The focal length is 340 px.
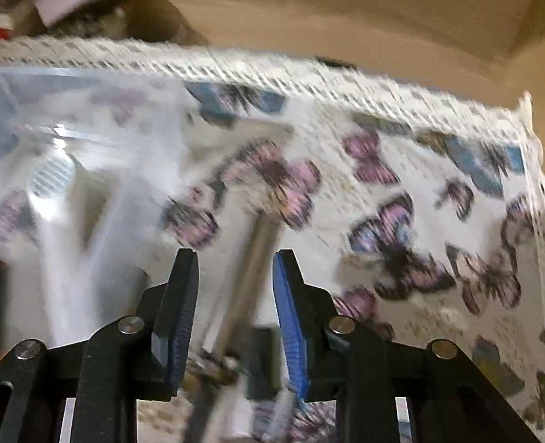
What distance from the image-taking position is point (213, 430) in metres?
0.162

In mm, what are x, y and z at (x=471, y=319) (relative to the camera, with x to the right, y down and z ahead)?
(139, 72, 203)

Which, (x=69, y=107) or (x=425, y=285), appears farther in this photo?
(x=69, y=107)

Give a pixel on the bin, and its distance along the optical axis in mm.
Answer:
(31, 120), 235 mm

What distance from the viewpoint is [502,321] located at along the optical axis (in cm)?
20.2

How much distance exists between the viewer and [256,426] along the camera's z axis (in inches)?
6.54

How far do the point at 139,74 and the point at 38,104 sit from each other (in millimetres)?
97

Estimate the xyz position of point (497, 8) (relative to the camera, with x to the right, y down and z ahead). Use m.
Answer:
(0.237, -0.199, 0.238)

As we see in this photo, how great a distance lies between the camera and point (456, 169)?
261 millimetres

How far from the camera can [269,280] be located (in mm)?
209

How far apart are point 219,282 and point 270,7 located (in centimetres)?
27.2

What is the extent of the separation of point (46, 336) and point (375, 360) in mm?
196

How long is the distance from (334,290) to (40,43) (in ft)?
1.101

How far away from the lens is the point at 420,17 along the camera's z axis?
275 mm

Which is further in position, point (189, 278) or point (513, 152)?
point (513, 152)

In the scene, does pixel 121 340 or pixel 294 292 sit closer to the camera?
pixel 121 340

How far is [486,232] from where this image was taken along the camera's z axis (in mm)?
236

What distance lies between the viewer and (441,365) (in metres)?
0.067
